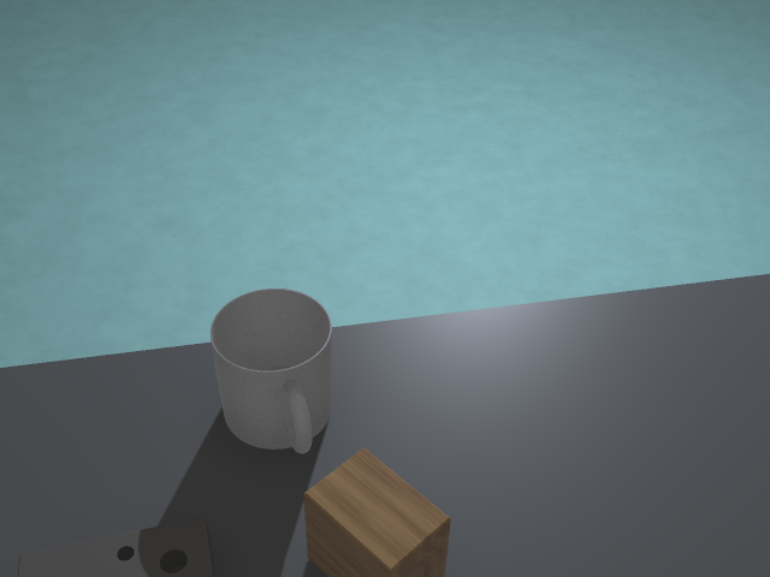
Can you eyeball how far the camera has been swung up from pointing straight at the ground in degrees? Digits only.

49

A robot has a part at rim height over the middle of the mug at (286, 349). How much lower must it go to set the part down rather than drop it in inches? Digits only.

3

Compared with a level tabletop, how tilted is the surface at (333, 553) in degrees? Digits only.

90

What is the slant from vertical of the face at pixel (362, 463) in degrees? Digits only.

90

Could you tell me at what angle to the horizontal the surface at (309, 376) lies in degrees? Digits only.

90

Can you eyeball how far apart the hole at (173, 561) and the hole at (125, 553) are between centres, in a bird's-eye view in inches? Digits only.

1

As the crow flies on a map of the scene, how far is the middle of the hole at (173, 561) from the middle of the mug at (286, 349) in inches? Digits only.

6

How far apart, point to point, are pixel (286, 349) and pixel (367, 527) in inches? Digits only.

8

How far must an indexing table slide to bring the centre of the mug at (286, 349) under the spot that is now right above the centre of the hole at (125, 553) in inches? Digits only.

6

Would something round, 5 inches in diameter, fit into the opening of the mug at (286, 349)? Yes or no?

No.

